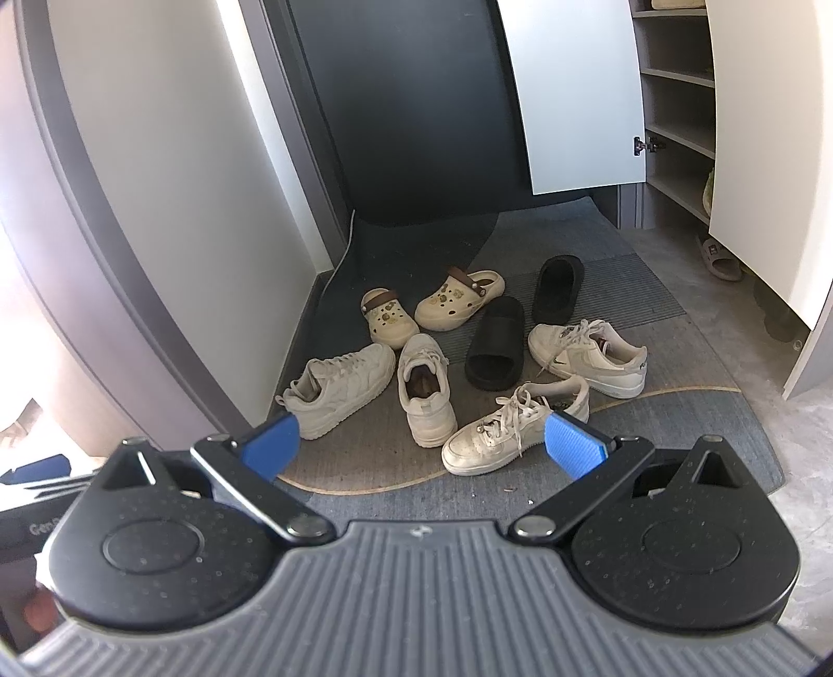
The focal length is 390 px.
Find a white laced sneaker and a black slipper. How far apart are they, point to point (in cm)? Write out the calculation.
White laced sneaker: at (591, 351), depth ≈ 69.8 cm
Black slipper: at (495, 351), depth ≈ 81.6 cm
Gap in the image plane ≈ 16.9 cm
Depth gap = 81.6 − 69.8 = 11.8 cm
Straight-line distance = √(gap in the image plane² + depth gap²) = √(16.9² + 11.8²) = 20.6 cm
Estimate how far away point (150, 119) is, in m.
0.50
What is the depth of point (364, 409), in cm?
85.3
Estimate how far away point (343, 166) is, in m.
1.25
